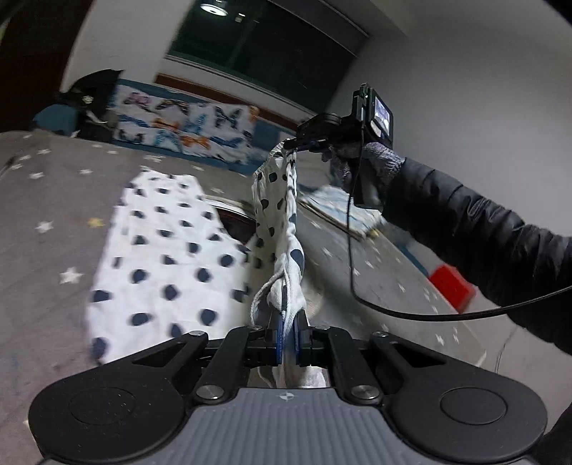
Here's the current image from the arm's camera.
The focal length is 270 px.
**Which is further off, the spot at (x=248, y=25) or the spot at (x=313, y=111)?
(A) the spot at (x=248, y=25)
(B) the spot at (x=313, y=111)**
B

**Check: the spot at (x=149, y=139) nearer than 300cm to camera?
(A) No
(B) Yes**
B

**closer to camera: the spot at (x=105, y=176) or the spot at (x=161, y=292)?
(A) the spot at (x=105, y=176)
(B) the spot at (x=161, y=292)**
B

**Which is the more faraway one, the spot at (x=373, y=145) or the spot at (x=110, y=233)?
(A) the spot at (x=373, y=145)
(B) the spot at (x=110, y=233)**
A

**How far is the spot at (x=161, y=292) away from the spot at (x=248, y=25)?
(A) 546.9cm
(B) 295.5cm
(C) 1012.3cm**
B

